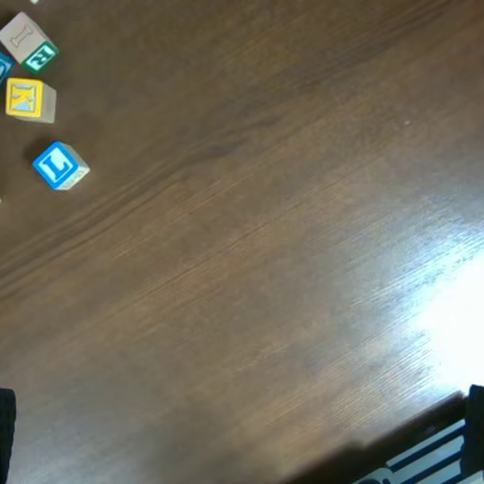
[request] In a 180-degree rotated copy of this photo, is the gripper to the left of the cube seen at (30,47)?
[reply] yes
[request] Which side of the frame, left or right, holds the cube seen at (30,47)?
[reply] left
